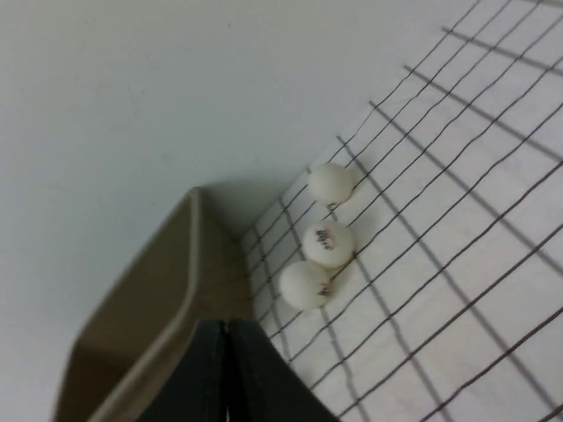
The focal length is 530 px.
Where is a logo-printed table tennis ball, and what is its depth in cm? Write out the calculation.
Pixel: (304, 279)
Edges: (279, 288), (329, 282)
Size in pixels = sqrt((329 - 279)^2 + (288 - 282)^2) = 50 px
Physical size: about 4.1 cm
Distance from the camera = focal length * physical size / size in pixels = 530 * 4.1 / 50 = 43.5 cm
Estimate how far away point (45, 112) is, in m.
0.56
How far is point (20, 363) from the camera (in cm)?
74.9
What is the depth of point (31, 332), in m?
0.72
